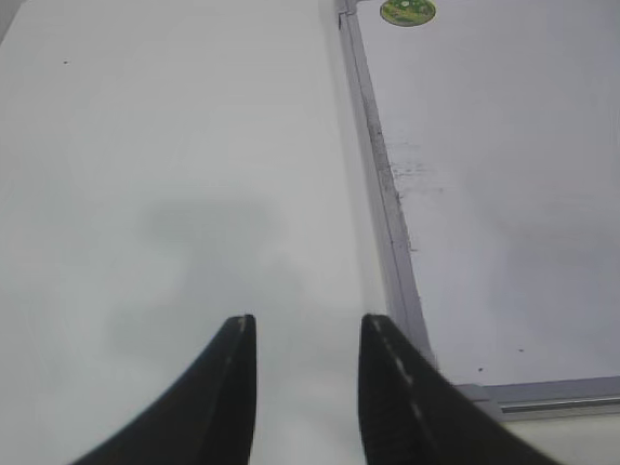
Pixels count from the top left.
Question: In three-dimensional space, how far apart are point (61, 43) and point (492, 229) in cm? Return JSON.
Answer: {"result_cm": 47.3}

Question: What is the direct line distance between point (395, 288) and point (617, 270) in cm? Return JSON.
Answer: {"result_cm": 14.4}

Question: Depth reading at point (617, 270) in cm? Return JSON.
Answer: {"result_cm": 35.6}

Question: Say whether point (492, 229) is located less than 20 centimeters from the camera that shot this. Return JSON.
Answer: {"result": false}

